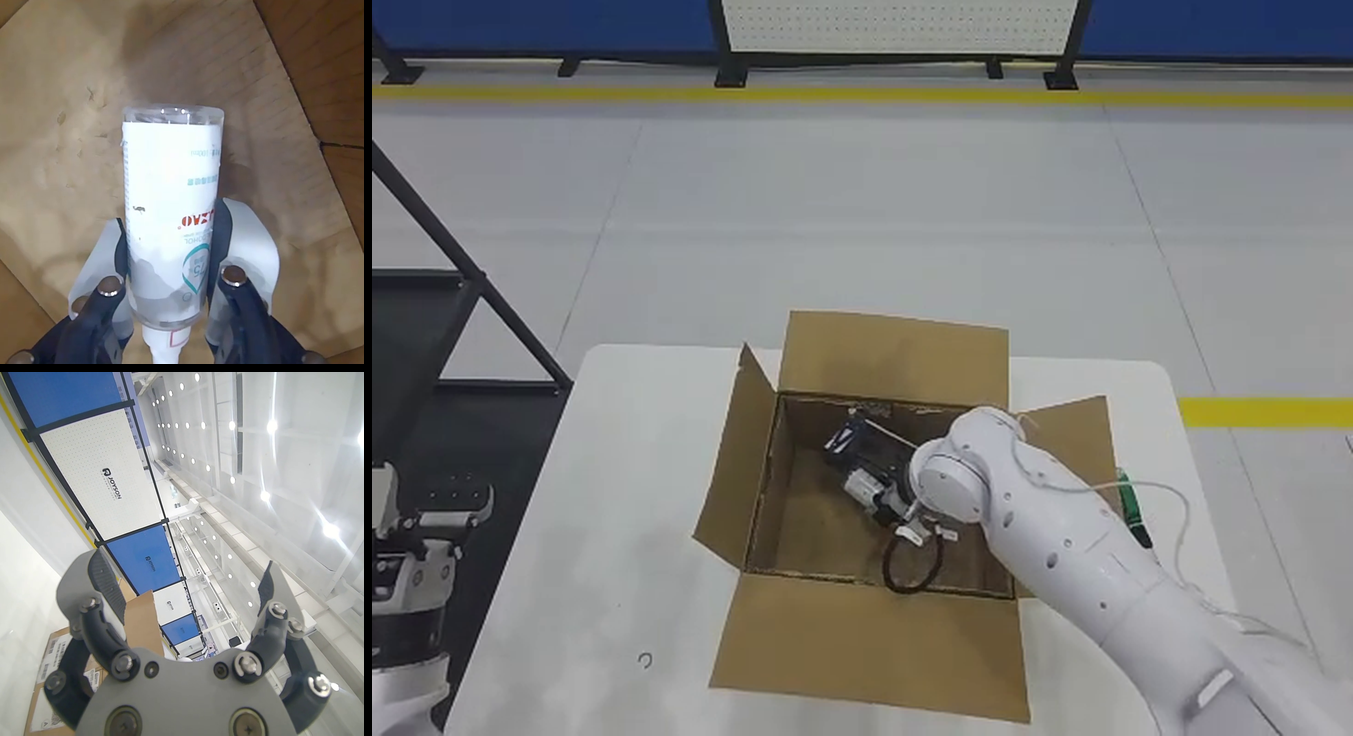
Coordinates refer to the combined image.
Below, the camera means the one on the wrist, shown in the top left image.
Input: Depth to the spot at pixel (x=135, y=218), please. Roughly is fine.
Output: roughly 4 in
Input: Depth to the bottle near (x=167, y=178), please. Roughly is fine.
Output: roughly 4 in
Input: Depth to the spot at pixel (x=234, y=21), please. Roughly is fine.
Output: roughly 5 in
Input: Depth to the spot at pixel (x=192, y=237), please. Roughly is fine.
Output: roughly 4 in
